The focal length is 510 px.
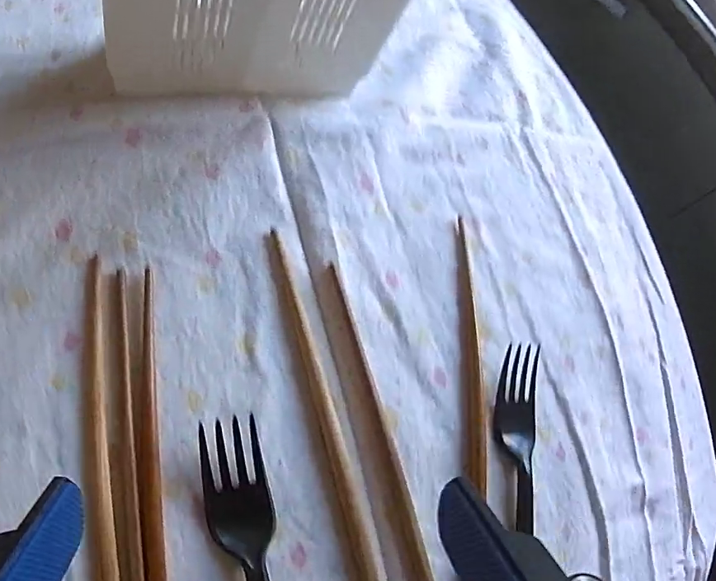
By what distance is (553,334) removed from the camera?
10.46 inches

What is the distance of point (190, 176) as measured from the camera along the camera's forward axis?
8.57 inches

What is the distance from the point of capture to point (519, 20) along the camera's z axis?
1.310ft

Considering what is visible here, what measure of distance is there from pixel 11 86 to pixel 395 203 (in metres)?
0.210

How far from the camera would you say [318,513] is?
18.6cm

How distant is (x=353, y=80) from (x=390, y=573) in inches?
9.45

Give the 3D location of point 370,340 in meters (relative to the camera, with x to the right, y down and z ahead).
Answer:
(0.006, 0.022, 0.222)

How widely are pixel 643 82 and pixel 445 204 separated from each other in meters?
0.482

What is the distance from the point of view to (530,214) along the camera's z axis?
29.4 cm

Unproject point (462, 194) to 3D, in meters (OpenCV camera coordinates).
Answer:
(0.059, -0.054, 0.277)

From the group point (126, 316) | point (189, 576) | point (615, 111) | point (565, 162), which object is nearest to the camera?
point (189, 576)

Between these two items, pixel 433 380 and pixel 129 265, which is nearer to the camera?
pixel 129 265

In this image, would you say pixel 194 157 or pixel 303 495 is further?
pixel 194 157

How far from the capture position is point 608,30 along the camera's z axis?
55.5cm

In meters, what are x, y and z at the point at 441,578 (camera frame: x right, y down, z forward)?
(0.042, 0.123, 0.195)

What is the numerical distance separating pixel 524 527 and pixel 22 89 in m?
0.331

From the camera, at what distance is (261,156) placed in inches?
9.24

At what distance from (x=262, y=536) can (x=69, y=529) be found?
0.322ft

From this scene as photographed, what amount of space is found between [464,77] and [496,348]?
191 millimetres

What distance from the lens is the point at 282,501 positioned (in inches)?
7.20

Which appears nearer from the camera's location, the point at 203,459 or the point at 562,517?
the point at 203,459

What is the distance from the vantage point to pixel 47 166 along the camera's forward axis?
19.6 centimetres

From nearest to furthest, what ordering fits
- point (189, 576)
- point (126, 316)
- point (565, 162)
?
point (189, 576)
point (126, 316)
point (565, 162)
